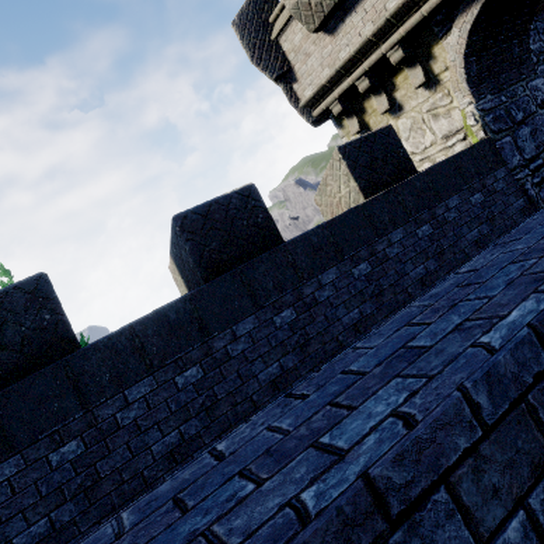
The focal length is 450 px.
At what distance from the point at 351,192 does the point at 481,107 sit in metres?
2.84

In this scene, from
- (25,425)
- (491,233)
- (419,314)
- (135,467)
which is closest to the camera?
(419,314)

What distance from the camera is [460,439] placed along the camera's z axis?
1641 millimetres

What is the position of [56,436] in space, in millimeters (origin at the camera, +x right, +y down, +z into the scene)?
(-2023, 1511, 4277)

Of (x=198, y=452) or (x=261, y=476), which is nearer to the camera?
(x=261, y=476)

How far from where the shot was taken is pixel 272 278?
551 cm

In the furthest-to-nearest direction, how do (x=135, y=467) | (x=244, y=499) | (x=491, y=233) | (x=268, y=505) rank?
(x=491, y=233) → (x=135, y=467) → (x=244, y=499) → (x=268, y=505)

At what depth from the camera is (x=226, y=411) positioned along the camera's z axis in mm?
5013

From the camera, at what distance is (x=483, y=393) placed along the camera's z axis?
1.72m

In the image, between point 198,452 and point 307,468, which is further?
point 198,452

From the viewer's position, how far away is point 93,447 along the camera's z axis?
440 centimetres

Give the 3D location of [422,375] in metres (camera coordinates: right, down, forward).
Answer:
(0.57, 0.38, 1.84)

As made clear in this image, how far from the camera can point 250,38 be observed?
33.5ft

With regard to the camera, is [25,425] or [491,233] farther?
[491,233]

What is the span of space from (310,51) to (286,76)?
1.09 m

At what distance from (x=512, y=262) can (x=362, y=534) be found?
183 centimetres

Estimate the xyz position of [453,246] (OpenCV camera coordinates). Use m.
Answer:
(2.66, -0.43, 6.88)

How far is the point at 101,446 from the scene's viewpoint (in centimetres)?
443

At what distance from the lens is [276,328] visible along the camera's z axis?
543 cm

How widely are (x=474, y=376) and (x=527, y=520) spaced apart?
48 cm

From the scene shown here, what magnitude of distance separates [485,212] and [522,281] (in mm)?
5563

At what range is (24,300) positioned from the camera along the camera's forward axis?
485 centimetres

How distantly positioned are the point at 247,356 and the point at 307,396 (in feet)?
9.97
